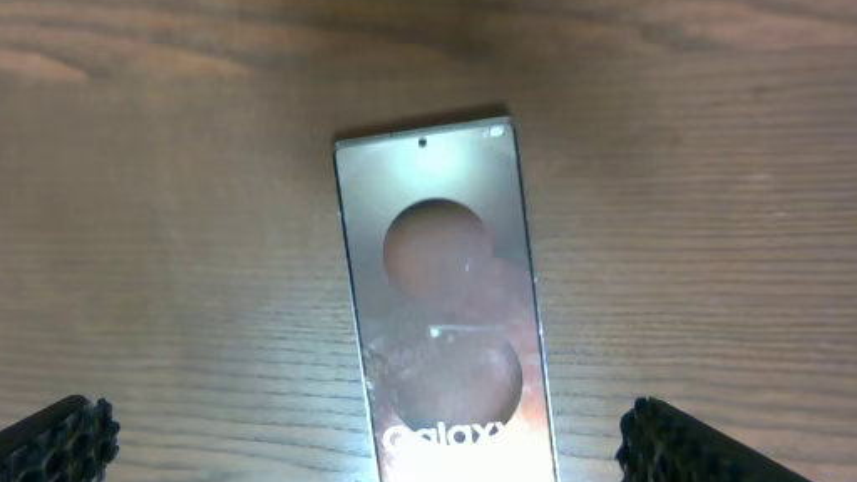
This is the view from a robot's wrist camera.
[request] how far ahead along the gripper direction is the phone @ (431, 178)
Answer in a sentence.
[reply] The fingertips would come level with the phone @ (431, 178) after a forward move of 14.2 centimeters.
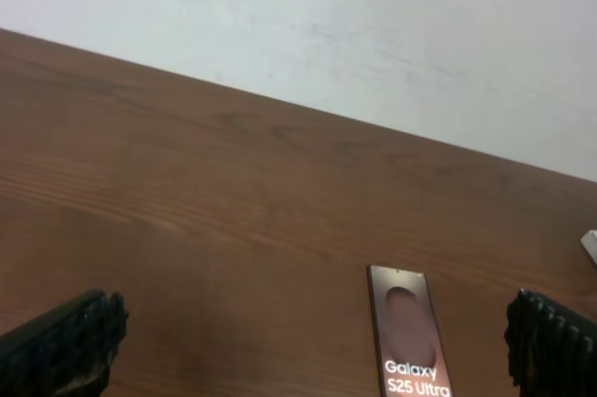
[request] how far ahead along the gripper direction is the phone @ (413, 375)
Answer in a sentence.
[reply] The fingertips would come level with the phone @ (413, 375) after a forward move of 21.6 centimeters.
